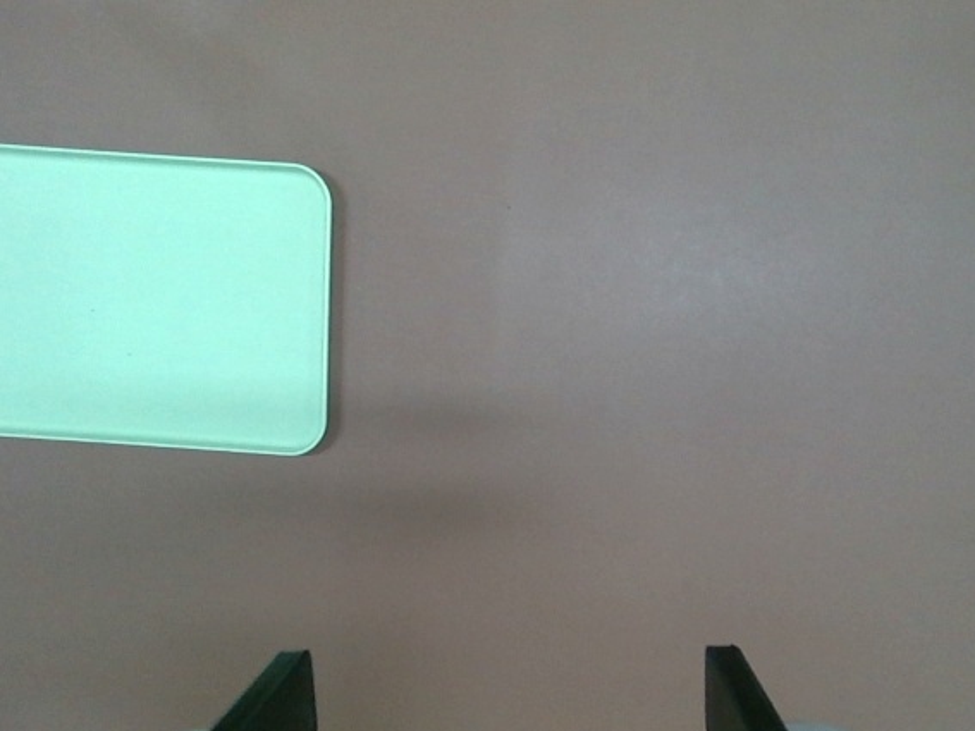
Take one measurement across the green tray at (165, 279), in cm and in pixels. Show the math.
Real size ≈ 26.6 cm
Opposite edges: (152, 444), (171, 157)
Size in the image = √((171 − 152)² + (444 − 157)²) = 288 px
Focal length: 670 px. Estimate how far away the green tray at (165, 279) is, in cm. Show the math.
Depth = focal length × real size / size in the image = 670 × 26.6 / 288 = 61.9 cm
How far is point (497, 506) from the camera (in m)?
0.64
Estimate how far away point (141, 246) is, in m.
0.61
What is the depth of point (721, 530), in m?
0.64
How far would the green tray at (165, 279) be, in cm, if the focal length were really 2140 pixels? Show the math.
Depth = focal length × real size / size in the image = 2140 × 26.6 / 288 = 197.7 cm
